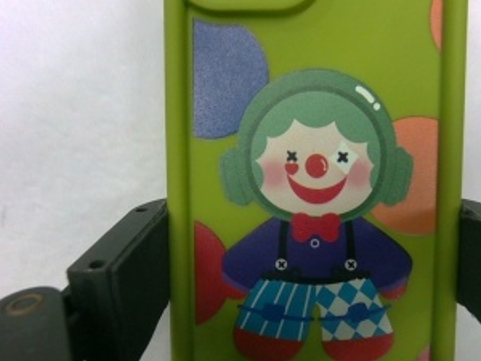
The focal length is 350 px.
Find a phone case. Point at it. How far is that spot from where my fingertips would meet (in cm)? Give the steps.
Where the fingertips would meet: pixel (310, 215), depth: about 11.4 cm
Phone case: pixel (316, 84), depth: about 8.0 cm
Ahead = object depth - fingertip depth = 8.0 - 11.4 = -3.4 cm
Right of the fingertips: about -0.1 cm
Down from the fingertips: about -3.2 cm
Distance = sqrt(ahead^2 + right^2 + down^2) = sqrt((-3.4)^2 + (-0.1)^2 + (-3.2)^2) = 4.7 cm
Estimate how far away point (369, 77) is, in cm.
8.0
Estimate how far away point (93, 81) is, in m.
0.113
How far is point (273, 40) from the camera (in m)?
0.079
